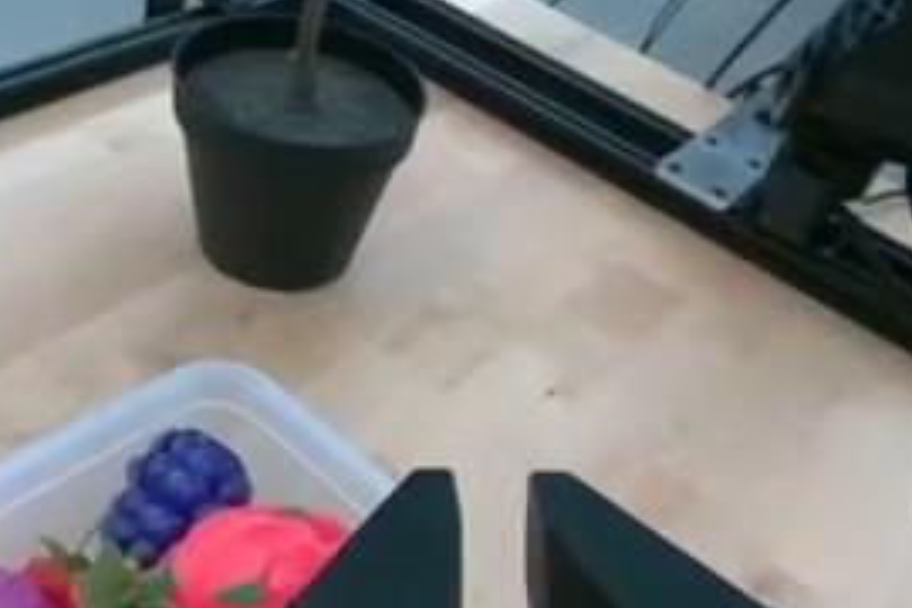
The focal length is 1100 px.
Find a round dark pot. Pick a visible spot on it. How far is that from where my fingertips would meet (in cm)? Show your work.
Where the fingertips would meet: pixel (502, 529), depth ≈ 11.0 cm
Round dark pot: pixel (292, 170), depth ≈ 49.0 cm
Ahead = object depth - fingertip depth = 49.0 - 11.0 = 38.0 cm
Right of the fingertips ≈ -5.9 cm
Down from the fingertips ≈ -9.4 cm
Distance = sqrt(ahead^2 + right^2 + down^2) = sqrt(38.0^2 + (-5.9)^2 + (-9.4)^2) = 39.6 cm
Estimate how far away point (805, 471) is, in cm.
53.1
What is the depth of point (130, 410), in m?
0.402
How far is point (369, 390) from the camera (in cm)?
51.3
